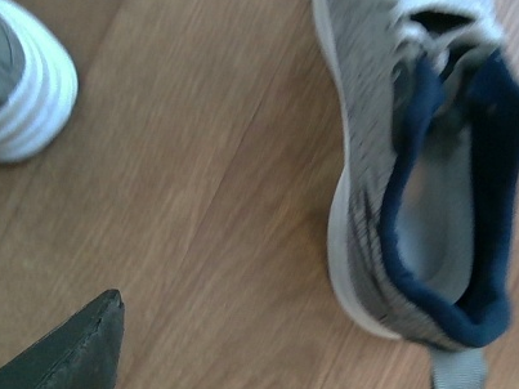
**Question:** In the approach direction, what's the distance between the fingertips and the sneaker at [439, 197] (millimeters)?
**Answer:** About 131 mm

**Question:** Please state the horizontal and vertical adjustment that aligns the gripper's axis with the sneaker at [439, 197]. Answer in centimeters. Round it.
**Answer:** 6 cm to the right; 5 cm down

